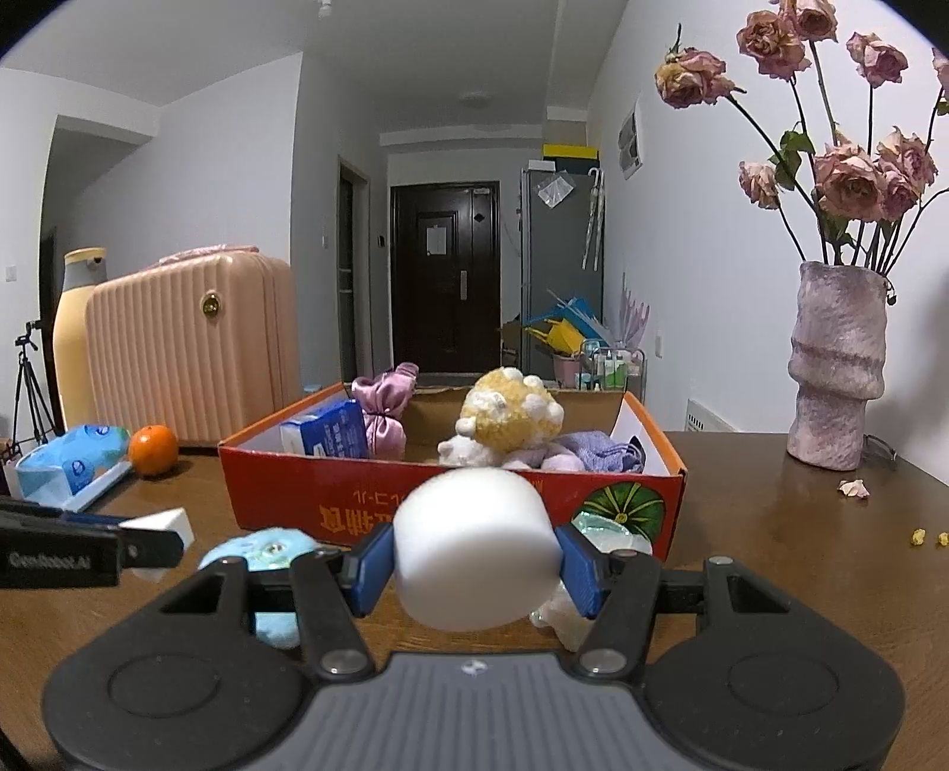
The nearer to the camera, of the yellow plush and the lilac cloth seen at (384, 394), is the yellow plush.
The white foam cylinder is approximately 4.7cm in width.
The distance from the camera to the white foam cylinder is 11.7cm.
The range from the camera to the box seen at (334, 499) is 28.4cm.
